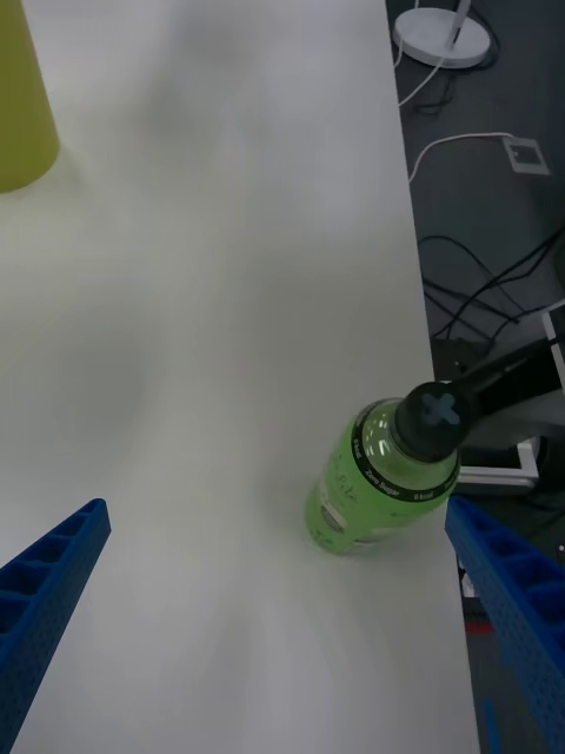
(1) For my lab report, what is the width of the black cap at (430, 422)?
Solution: 3.6cm.
